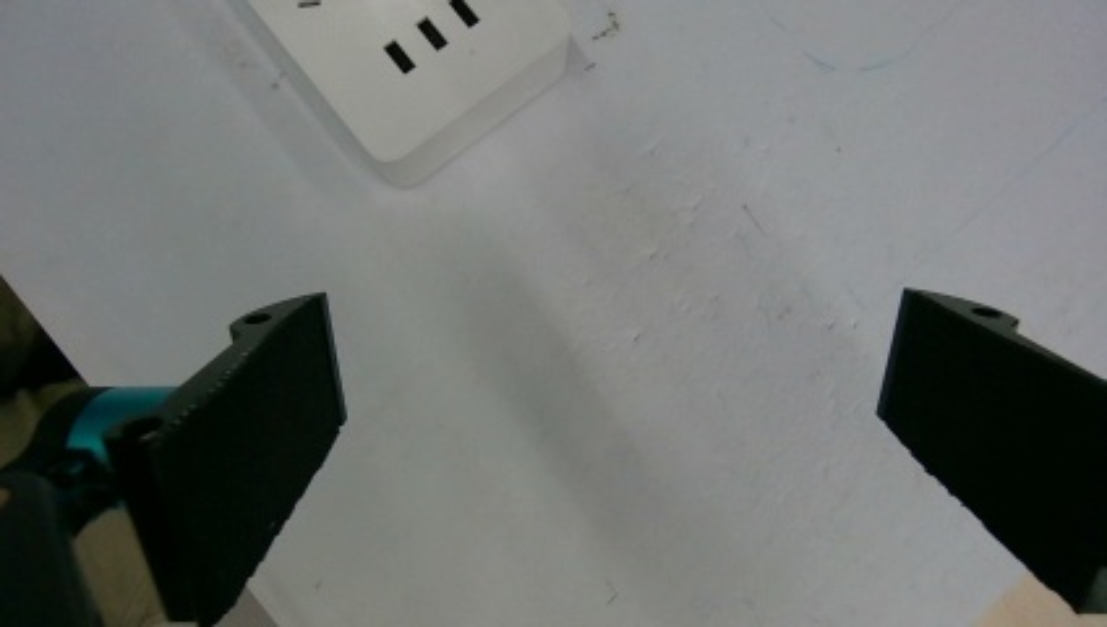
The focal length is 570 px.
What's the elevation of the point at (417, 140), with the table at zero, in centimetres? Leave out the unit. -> 2.8
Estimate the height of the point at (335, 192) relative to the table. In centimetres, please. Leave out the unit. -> 0.0
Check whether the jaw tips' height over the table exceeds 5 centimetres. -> yep
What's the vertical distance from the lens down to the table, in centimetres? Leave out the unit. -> 21.6
